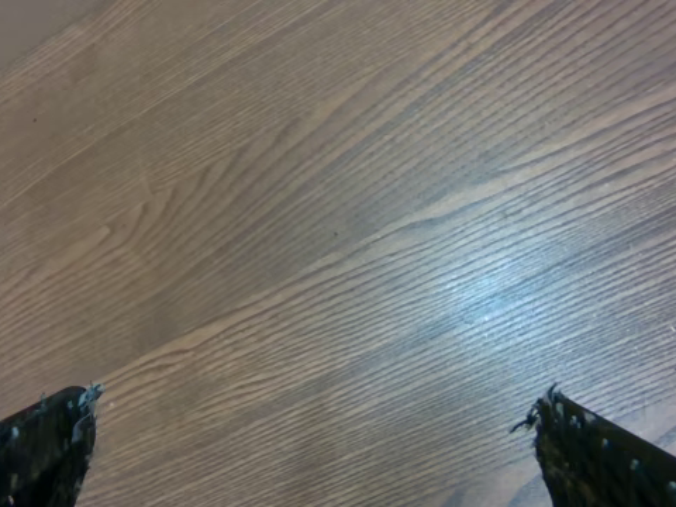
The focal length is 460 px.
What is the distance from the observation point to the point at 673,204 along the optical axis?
0.915 feet

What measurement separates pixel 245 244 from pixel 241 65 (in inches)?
6.60

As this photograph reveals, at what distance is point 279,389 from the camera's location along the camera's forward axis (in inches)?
12.05

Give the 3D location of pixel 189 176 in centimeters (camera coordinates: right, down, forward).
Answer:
(-12.4, -6.4, 37.7)

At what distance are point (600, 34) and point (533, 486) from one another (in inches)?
11.75

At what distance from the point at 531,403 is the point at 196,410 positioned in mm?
218

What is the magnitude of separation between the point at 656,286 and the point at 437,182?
0.144 meters

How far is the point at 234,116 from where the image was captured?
38.4 cm

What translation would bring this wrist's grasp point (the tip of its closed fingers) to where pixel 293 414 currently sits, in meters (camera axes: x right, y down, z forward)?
(-0.025, 0.072, 0.204)

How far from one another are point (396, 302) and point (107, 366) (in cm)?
22.6

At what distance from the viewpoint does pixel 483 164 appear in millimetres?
316

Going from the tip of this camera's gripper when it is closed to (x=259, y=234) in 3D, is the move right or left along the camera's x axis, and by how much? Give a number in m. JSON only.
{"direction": "left", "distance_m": 0.055}

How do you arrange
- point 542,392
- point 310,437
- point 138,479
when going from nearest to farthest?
point 542,392, point 310,437, point 138,479

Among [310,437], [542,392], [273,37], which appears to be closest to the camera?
[542,392]

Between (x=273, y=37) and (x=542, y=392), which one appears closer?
(x=542, y=392)

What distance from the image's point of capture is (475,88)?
1.098 feet

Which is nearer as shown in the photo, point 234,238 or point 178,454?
point 178,454

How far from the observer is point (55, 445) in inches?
3.16

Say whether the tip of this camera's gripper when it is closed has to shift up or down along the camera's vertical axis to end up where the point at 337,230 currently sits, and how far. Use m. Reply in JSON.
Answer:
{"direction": "up", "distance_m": 0.050}

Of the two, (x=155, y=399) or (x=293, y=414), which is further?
(x=155, y=399)

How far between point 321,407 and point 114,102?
1.126ft

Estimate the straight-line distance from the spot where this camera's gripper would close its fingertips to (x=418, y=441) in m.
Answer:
0.204

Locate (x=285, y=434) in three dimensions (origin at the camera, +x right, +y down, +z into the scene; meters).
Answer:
(-0.035, 0.118, 0.297)

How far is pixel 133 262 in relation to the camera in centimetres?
36.6

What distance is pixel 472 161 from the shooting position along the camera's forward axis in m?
0.319

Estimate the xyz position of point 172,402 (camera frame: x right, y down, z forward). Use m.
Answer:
(-0.119, 0.107, 0.323)

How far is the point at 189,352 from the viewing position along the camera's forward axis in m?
0.330
